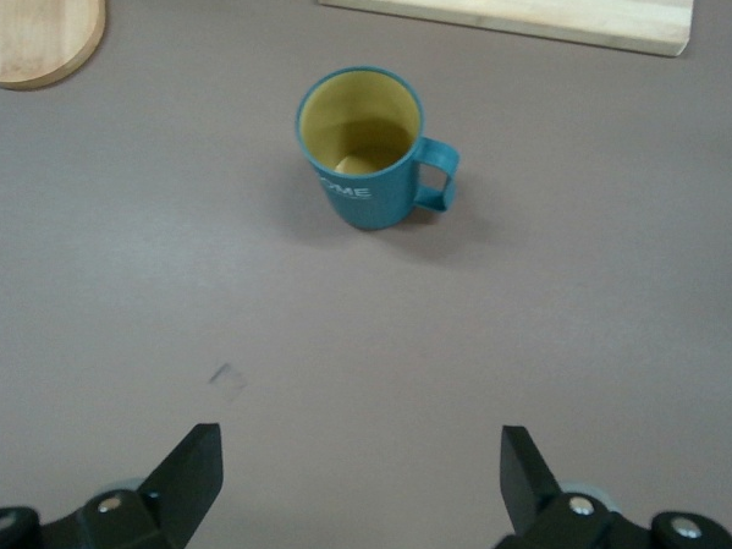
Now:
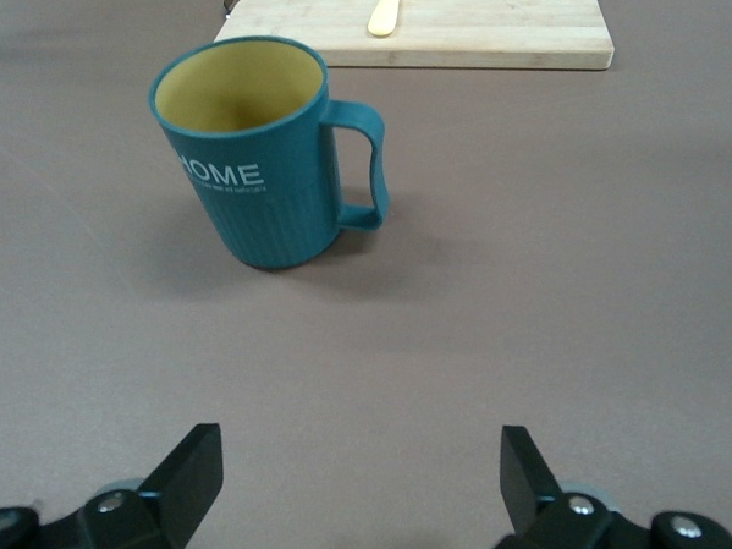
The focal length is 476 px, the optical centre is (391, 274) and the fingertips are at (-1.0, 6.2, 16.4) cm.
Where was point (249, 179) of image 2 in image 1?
[361, 194]
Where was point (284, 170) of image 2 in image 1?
[385, 190]
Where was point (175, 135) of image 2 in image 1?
[316, 166]
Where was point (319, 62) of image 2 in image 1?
[417, 104]
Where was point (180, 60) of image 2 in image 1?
[316, 85]
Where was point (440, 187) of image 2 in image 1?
[498, 171]
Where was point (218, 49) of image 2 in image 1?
[343, 76]
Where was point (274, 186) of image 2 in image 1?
[377, 197]
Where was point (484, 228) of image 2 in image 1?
[526, 214]
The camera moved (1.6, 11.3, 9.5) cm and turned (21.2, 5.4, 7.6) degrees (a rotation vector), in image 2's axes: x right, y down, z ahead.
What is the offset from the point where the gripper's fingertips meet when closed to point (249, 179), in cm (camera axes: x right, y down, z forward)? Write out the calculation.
Same point in image 1: (361, 194)
Lens distortion: small
Without the rotation = (361, 194) rotated by (-21.2, -5.4, -7.6) degrees = (316, 380)
Disparity in y = 380 − 179 = 201 px
Pixels from centre = 380 − 274 = 106 px
Depth = (focal length × move down − pixels from centre × move ahead) / disparity = (476 × 11.3 − 106 × 9.5) / 201 = (5378.8 − 1007) / 201 = 4371.8 / 201 = 21.8 cm
Right of the camera = (x − centre x) × depth / focal length = (249 − 391) × 21.8 / 476 = -6.5 cm
Down from the camera = (y − centre y) × depth / focal length = (179 − 274) × 21.8 / 476 = -4.4 cm
From the fingertips = (right, down, depth) − fingertips = (-6.5, -4.4, 21.8) − (-1.0, 6.2, 16.4) = (-5.5, -10.6, 5.4) cm
Between the fingers? no
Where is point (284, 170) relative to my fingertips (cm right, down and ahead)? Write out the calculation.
Same point in image 1: (385, 190)
Lens distortion: small
Without the rotation = (385, 190) rotated by (-21.2, -5.4, -7.6) degrees = (340, 372)
Disparity in y = 372 − 170 = 202 px
Pixels from centre = 372 − 274 = 98 px
Depth = (focal length × move down − pixels from centre × move ahead) / disparity = (476 × 11.3 − 98 × 9.5) / 202 = (5378.8 − 931) / 202 = 4447.8 / 202 = 22.0 cm
Right of the camera = (x − centre x) × depth / focal length = (284 − 391) × 22.0 / 476 = -4.9 cm
Down from the camera = (y − centre y) × depth / focal length = (170 − 274) × 22.0 / 476 = -4.8 cm
From the fingertips = (right, down, depth) − fingertips = (-4.9, -4.8, 22.0) − (-1.0, 6.2, 16.4) = (-3.9, -11.0, 5.6) cm
Between the fingers? no
